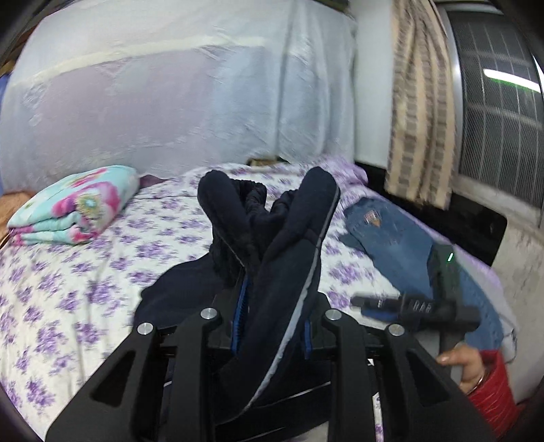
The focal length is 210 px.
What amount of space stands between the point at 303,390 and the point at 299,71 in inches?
40.28

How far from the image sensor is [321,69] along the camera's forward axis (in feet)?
2.546

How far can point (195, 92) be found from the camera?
663 mm

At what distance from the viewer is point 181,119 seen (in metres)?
0.692

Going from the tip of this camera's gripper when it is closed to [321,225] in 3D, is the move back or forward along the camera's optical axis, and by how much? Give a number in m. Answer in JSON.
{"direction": "back", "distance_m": 0.038}

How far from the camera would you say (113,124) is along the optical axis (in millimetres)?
585

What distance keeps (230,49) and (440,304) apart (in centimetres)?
98.8

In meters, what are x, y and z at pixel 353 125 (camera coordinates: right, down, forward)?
(0.432, -0.501, 0.936)

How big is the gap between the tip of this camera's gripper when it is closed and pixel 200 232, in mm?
419

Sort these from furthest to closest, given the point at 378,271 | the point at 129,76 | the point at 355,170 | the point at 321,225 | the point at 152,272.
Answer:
1. the point at 355,170
2. the point at 129,76
3. the point at 378,271
4. the point at 152,272
5. the point at 321,225

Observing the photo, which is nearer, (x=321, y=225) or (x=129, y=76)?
(x=321, y=225)

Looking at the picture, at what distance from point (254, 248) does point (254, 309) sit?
29mm

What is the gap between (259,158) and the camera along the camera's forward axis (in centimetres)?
83.1

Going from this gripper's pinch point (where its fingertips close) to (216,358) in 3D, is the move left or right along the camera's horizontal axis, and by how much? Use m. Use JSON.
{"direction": "left", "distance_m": 0.019}

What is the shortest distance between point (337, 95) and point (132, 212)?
3.365 feet

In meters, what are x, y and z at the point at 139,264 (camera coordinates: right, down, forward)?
(-0.260, 0.083, 0.354)

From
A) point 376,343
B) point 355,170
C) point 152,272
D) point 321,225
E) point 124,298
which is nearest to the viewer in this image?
point 376,343

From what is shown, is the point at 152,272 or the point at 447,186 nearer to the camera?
the point at 152,272

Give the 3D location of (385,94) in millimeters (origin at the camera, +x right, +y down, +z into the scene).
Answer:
(578, -644, 782)

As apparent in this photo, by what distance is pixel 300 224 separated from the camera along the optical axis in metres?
0.089

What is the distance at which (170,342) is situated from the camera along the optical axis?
62mm

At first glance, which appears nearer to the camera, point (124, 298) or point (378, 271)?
point (124, 298)

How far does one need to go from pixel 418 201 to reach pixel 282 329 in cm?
86.0

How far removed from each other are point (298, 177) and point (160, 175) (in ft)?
1.862

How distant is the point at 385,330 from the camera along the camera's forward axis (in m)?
0.063

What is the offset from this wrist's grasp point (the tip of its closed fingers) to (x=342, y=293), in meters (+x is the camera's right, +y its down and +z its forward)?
(0.127, 0.086, 0.203)

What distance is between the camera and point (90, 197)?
0.389 metres
